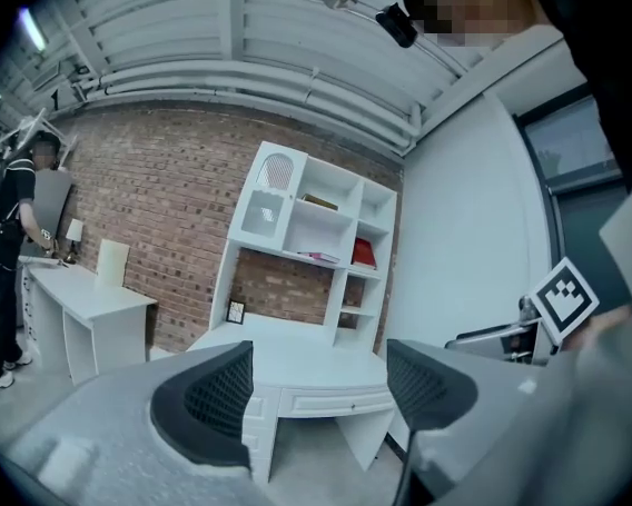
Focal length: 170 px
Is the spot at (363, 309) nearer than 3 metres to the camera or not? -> Yes.
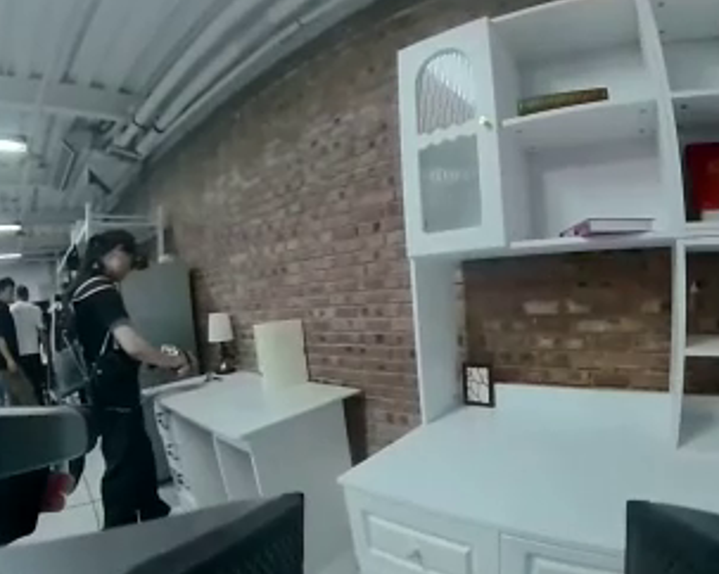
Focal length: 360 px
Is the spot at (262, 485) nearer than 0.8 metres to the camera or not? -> No.
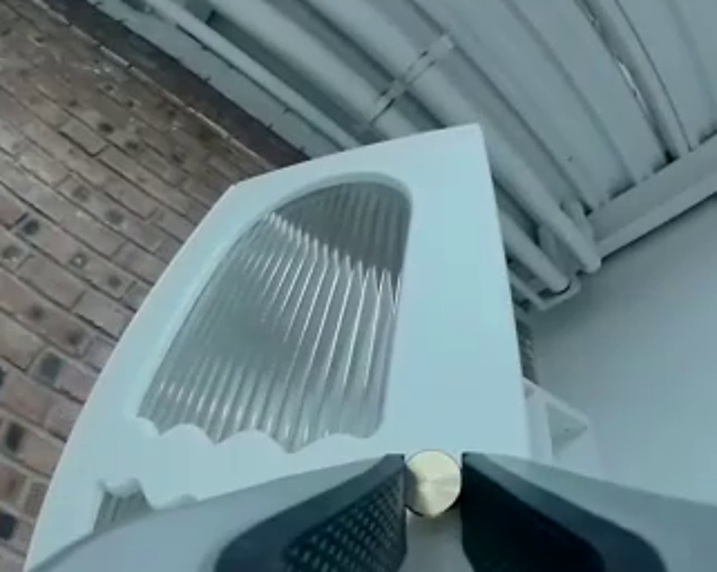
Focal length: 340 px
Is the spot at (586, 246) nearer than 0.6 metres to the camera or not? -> No.
